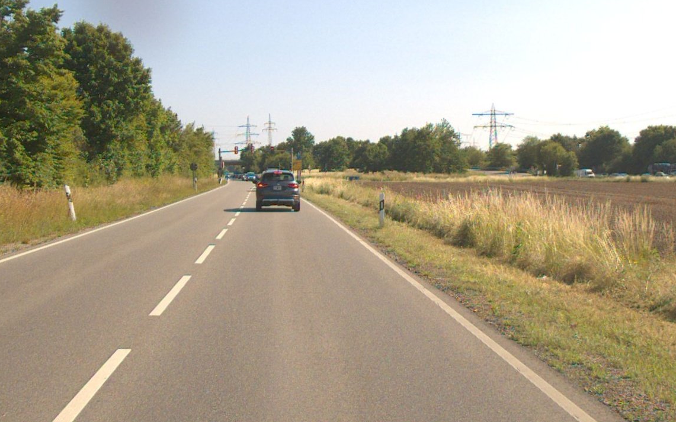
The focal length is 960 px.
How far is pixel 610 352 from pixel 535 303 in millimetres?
2998

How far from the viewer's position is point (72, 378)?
23.1 feet

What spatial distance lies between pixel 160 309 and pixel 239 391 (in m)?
4.07

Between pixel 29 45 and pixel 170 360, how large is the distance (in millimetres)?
26998

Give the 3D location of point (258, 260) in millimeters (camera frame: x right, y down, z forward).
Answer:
(-1393, 823, 16605)

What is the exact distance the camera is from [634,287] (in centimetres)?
1312

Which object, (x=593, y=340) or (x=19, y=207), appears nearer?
(x=593, y=340)

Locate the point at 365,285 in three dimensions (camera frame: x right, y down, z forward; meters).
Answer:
(0.38, 0.97, 13.09)

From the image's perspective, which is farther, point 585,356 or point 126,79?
point 126,79

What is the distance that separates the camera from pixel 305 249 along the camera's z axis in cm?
1913

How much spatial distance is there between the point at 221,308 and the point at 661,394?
5.18m

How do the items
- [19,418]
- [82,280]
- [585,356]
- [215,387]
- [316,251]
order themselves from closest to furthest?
[19,418] < [215,387] < [585,356] < [82,280] < [316,251]

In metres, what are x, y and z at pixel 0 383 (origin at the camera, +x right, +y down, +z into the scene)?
(-2.42, 1.18, 6.84)

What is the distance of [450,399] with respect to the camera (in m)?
6.61

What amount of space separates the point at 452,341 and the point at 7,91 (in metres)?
26.1

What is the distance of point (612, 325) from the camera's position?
10.2m

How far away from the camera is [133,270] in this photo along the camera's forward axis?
14.6 meters

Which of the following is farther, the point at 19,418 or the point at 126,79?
the point at 126,79

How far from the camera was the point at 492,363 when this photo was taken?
25.7 ft

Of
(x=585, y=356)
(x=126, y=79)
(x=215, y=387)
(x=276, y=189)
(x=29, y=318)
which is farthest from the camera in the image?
(x=126, y=79)

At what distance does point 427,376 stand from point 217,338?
7.86ft

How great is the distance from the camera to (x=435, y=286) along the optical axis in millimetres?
13242

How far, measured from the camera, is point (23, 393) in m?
6.47
